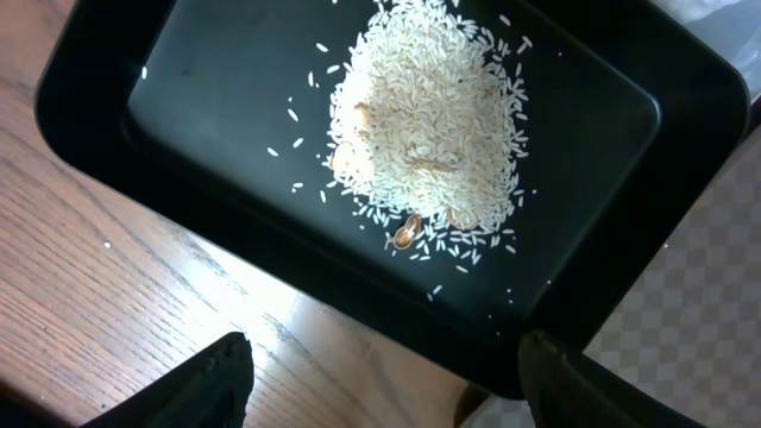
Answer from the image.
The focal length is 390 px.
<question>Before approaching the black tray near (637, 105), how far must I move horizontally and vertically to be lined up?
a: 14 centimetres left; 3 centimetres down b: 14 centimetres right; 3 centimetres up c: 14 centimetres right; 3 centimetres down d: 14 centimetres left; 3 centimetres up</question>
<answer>b: 14 centimetres right; 3 centimetres up</answer>
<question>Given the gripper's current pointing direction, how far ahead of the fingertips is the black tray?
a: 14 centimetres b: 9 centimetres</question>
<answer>a: 14 centimetres</answer>
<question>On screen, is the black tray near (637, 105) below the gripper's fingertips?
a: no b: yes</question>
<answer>a: no</answer>
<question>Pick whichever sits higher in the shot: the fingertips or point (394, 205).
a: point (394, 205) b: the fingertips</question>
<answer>a: point (394, 205)</answer>
